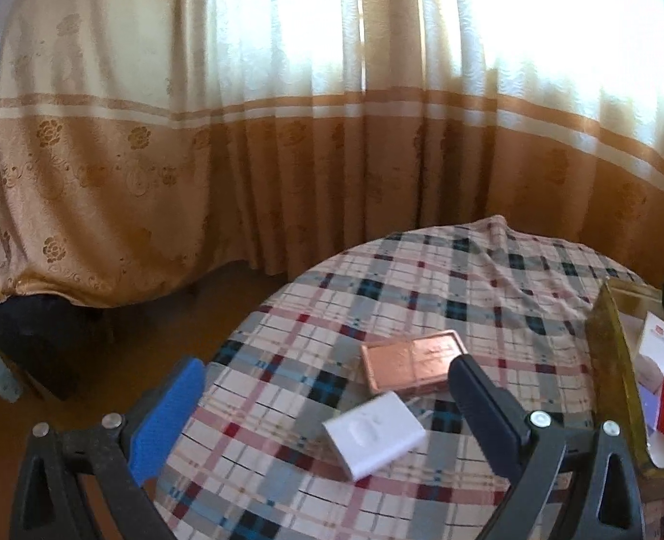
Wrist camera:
Which object has the greater depth, the spot at (101, 338) or the spot at (359, 526)?
A: the spot at (101, 338) B: the spot at (359, 526)
A
The spot at (356, 278) closer than 20 inches to the lens?
A: No B: Yes
B
The spot at (268, 168) is how far from the camera?
A: 62 inches B: 37 inches
B
How far are the spot at (194, 232) and the spot at (268, 168) from each other?
A: 1 inch B: 3 inches C: 15 inches D: 7 inches
C
What's the z-distance of the spot at (225, 140) from the camera?
A: 87 inches B: 26 inches C: 39 inches D: 58 inches
C
I need the actual distance from the spot at (101, 338) to the spot at (359, 526), not the on-screen one.
A: 73 inches B: 50 inches
B
Estimate the distance between the camera and the spot at (194, 232).
A: 19 inches B: 40 inches
B
